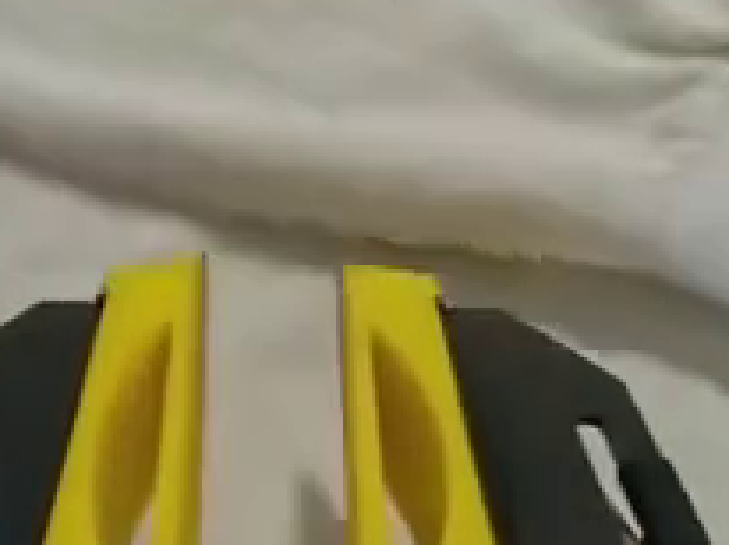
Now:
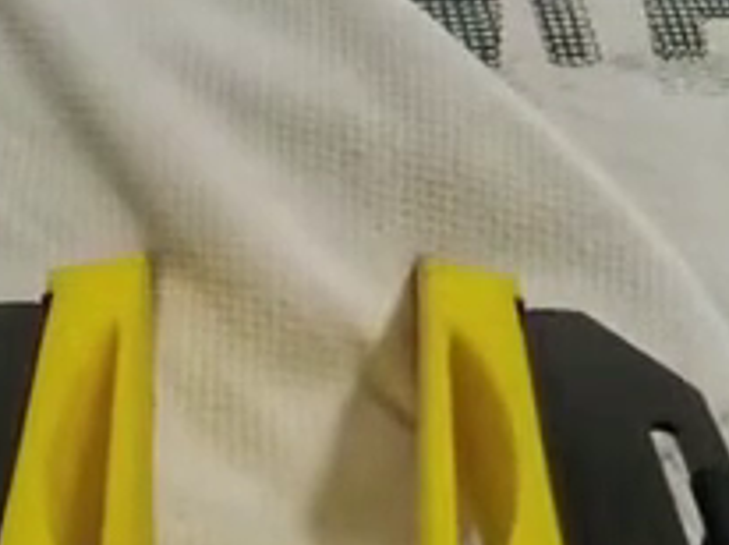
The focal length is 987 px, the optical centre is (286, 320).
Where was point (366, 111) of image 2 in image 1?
out of view
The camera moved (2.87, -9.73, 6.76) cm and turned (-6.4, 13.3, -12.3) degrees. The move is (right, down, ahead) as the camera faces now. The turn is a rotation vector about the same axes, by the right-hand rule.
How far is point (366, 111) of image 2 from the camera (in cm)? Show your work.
Match in image 1: out of view, so can't triangulate
Estimated depth ≈ 19.5 cm
